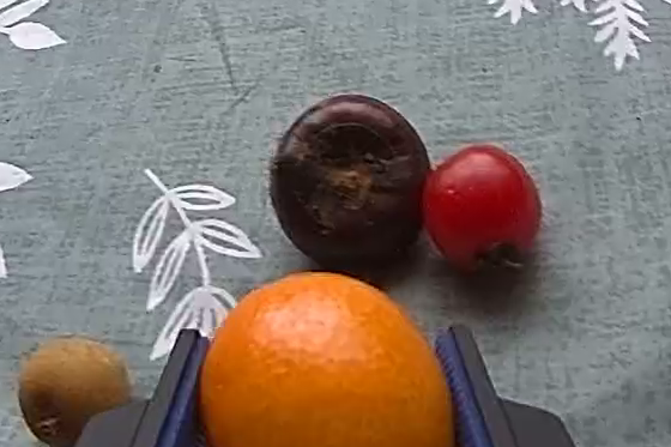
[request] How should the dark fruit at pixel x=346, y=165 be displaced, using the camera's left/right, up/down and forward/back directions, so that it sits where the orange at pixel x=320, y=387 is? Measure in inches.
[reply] 0 left, then 1 down, then 4 back
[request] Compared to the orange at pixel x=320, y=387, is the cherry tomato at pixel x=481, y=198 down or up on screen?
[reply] up
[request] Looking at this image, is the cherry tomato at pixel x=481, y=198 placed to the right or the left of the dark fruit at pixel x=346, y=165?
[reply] right
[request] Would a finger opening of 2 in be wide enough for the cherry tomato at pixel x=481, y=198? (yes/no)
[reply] Yes
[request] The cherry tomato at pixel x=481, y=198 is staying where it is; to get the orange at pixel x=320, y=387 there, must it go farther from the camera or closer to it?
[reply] farther
